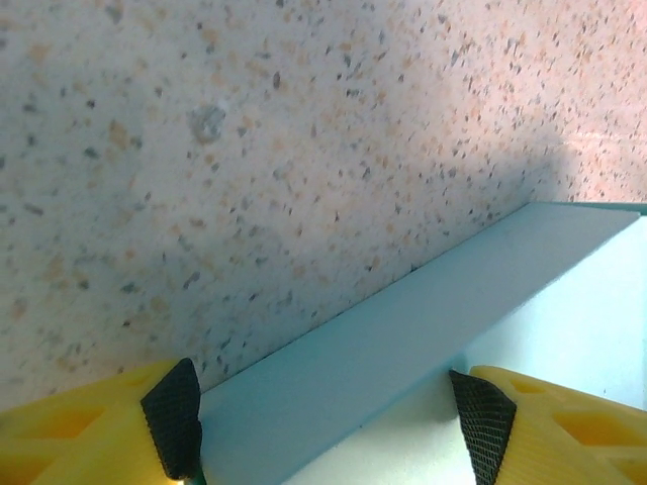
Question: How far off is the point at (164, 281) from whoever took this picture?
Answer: 9.1 centimeters

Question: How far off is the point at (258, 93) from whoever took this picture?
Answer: 9.2 centimeters

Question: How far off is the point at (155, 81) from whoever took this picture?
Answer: 8.0 centimeters

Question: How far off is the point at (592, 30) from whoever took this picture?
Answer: 15.6 centimeters

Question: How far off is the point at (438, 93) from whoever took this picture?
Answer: 12.1 centimeters

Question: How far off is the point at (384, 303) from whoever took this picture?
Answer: 11.8 centimeters

